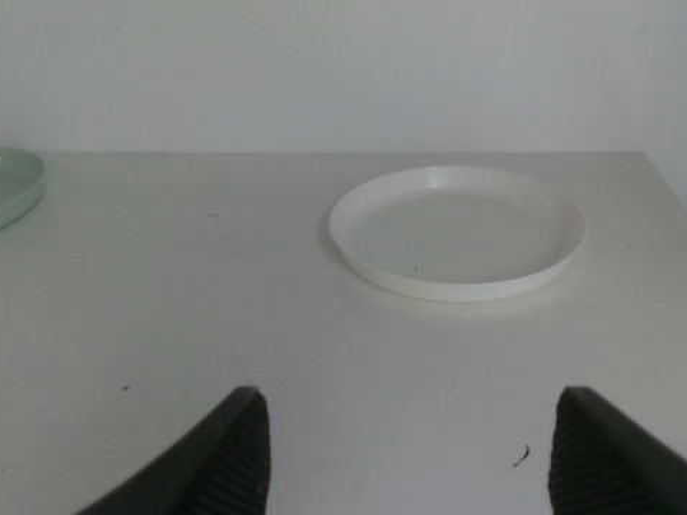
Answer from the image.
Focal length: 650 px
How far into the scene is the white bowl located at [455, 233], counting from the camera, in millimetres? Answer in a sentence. The white bowl located at [455, 233] is at a depth of 481 millimeters.
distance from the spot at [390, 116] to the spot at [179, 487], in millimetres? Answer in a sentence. distance from the spot at [390, 116] to the spot at [179, 487] is roughly 561 millimeters
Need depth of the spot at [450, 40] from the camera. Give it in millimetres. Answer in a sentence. The distance between the lens and the spot at [450, 40] is 570 millimeters.
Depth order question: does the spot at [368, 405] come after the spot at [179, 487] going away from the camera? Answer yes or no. Yes
